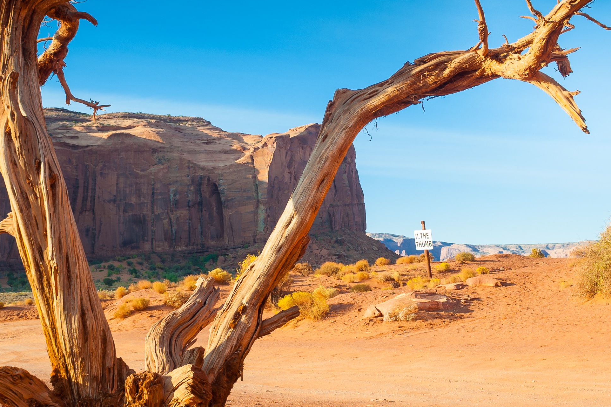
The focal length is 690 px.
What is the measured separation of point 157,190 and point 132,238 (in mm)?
6006

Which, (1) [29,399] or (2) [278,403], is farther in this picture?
(2) [278,403]

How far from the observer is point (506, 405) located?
10293mm

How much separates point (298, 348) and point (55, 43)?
14660 millimetres

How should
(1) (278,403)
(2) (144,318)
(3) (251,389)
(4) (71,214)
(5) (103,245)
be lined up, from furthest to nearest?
(5) (103,245) > (2) (144,318) > (3) (251,389) > (1) (278,403) > (4) (71,214)

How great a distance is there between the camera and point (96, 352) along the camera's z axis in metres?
5.54

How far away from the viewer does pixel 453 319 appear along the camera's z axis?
20.3m

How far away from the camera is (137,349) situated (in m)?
20.0

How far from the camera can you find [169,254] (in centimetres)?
7729

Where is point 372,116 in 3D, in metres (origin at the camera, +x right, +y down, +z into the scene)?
(0.58, -0.76, 5.86)

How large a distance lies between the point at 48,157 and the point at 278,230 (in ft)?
6.39

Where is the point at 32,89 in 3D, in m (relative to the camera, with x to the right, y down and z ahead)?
(-2.28, -0.97, 5.88)

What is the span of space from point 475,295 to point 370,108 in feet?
59.2

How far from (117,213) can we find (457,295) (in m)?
62.3

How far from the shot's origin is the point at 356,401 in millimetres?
11164

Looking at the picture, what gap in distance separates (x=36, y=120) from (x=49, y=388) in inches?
83.0

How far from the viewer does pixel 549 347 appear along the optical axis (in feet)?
53.4

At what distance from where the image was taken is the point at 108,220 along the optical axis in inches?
3107

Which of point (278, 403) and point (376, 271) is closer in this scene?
point (278, 403)

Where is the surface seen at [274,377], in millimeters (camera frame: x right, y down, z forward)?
(-618, 3670, 15147)

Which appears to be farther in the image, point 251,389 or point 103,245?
point 103,245

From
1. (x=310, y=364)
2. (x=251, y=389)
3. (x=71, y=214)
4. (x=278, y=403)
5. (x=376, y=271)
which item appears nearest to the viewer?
(x=71, y=214)

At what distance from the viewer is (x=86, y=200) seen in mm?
78117
